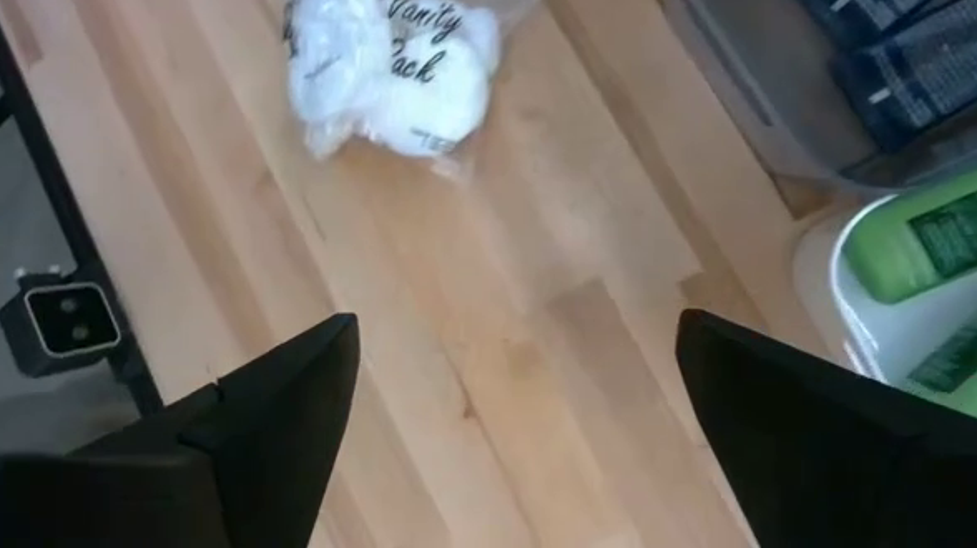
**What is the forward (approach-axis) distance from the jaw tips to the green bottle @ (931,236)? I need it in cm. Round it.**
9cm

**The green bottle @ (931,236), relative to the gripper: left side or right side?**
Right

